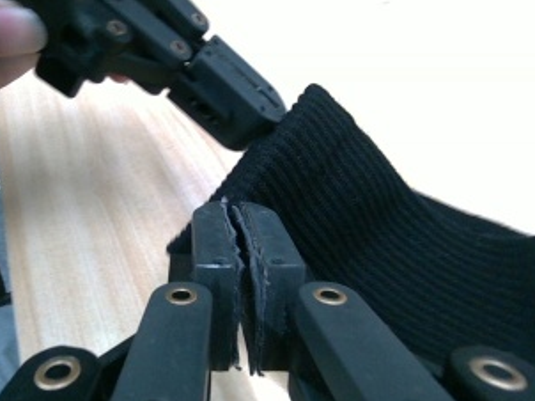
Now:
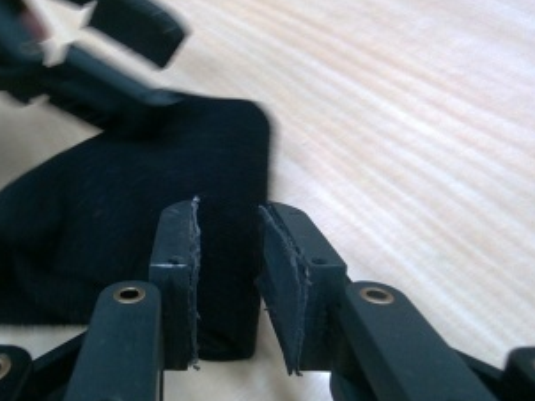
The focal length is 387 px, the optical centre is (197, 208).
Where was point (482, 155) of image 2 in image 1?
out of view
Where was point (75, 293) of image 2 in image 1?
hidden
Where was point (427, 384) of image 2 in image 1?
on the gripper
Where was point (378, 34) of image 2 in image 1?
[516, 89]
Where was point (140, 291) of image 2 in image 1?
on the gripper
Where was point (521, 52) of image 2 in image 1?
out of view
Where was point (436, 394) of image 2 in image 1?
on the gripper
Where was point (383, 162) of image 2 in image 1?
out of view
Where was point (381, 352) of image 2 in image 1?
on the gripper
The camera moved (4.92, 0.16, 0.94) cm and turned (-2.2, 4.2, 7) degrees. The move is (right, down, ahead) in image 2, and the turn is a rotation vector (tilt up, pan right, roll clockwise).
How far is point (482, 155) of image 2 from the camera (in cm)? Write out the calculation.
In image 1: out of view, so can't triangulate
Depth ≈ 14.7 cm
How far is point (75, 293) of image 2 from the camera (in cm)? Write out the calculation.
In image 1: hidden, so can't triangulate
Depth ≈ 12.2 cm
